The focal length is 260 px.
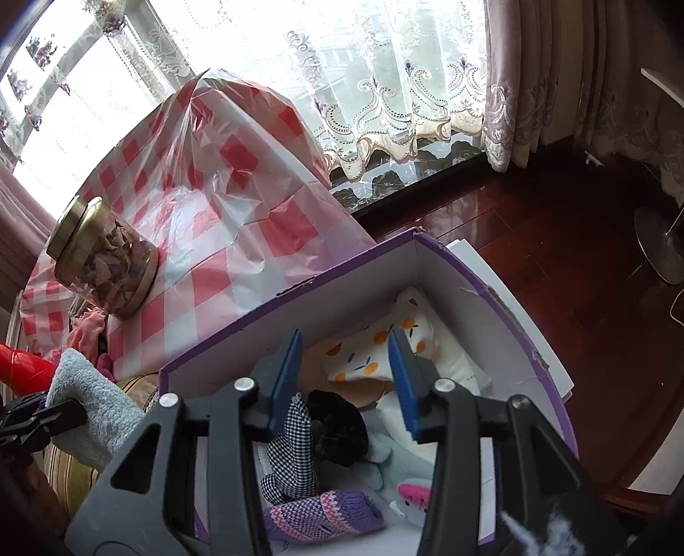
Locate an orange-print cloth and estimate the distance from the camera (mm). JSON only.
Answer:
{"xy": [372, 347], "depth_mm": 246}

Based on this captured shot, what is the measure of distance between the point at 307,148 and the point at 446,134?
817mm

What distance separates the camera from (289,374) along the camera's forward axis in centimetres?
9.0

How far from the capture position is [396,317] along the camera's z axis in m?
0.254

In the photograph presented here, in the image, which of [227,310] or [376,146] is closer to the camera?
[227,310]

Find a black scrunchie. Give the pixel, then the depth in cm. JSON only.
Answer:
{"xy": [337, 427], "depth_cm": 19.9}

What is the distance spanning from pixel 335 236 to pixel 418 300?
0.348ft

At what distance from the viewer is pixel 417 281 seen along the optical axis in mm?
265

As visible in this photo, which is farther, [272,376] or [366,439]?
[366,439]

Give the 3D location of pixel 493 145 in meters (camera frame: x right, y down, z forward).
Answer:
(0.560, -0.457, 0.808)

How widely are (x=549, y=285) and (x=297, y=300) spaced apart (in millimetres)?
861

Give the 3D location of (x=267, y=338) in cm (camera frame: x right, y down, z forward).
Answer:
(-7.7, 7.1, 24.5)

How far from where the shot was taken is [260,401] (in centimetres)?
7.3

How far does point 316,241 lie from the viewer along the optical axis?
0.259m

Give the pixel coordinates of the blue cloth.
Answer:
(94, 406)

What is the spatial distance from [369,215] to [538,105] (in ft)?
2.782

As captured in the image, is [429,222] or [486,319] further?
[429,222]

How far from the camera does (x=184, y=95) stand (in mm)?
449

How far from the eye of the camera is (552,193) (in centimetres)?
83.9

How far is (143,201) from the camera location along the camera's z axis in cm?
48.2
